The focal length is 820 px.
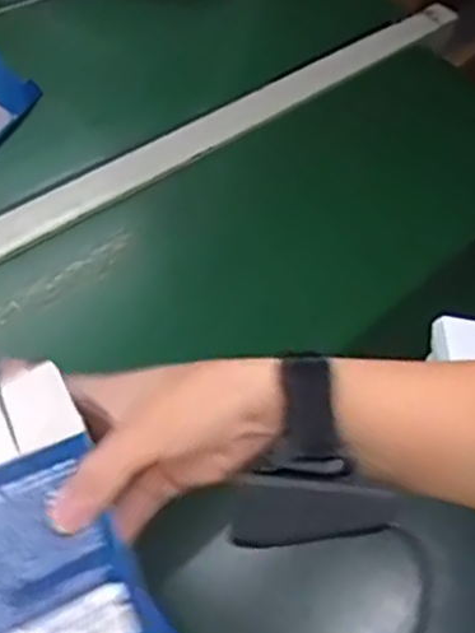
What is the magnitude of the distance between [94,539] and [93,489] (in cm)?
2.2

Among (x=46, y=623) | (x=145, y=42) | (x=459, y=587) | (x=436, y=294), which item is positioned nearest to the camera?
(x=46, y=623)

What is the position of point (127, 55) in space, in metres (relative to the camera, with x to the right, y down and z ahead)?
(-0.143, -0.339, 1.043)

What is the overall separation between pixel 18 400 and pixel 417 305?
21.17 inches

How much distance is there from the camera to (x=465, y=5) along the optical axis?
228.8 cm

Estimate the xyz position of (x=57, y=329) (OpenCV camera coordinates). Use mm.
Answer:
(-148, 10, 688)

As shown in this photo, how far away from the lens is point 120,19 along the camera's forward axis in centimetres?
99.8

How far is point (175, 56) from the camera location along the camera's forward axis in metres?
1.066

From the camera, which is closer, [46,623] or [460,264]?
[46,623]

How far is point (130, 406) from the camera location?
38.4cm

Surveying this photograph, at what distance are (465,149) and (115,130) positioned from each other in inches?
19.43

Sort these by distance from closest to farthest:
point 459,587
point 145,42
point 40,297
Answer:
point 459,587 < point 40,297 < point 145,42

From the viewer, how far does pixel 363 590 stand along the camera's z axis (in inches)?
23.53

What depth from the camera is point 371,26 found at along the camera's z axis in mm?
1074

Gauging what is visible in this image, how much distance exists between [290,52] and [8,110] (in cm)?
46.6

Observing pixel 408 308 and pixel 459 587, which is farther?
pixel 408 308

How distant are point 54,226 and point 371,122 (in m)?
0.334

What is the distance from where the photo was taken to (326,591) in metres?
0.605

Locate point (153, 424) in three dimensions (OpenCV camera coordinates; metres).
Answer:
(-0.038, 0.048, 0.380)

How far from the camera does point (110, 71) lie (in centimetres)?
105.4

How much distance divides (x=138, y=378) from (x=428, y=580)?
0.327 m

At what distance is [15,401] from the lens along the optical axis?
1.408 feet

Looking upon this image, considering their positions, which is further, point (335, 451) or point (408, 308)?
point (408, 308)
